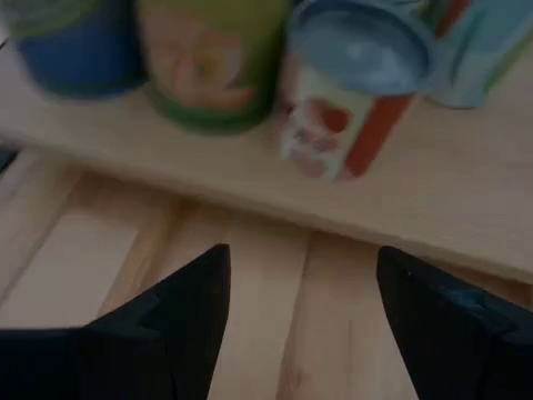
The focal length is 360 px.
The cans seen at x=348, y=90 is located 2.8 in from the end effector's fingertips.
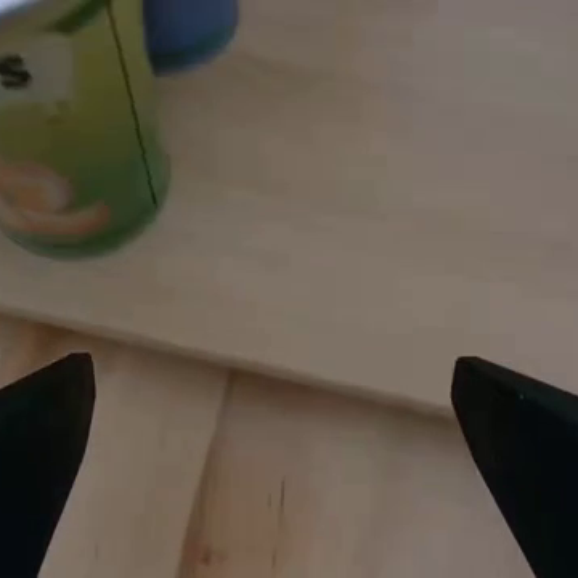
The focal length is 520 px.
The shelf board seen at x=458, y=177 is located 5.6 in from the end effector's fingertips.
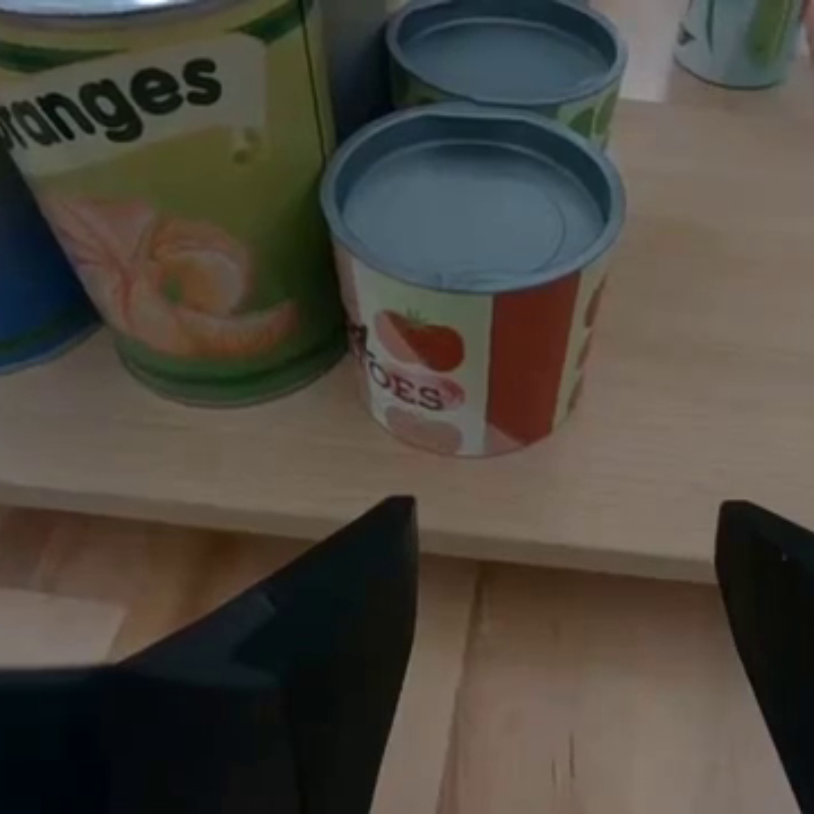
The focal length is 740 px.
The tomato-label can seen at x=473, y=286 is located 2.4 in from the end effector's fingertips.
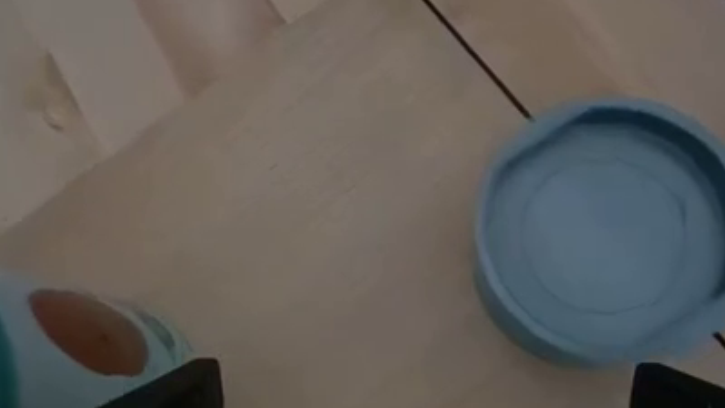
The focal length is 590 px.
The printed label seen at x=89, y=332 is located 3.0 in from the end effector's fingertips.
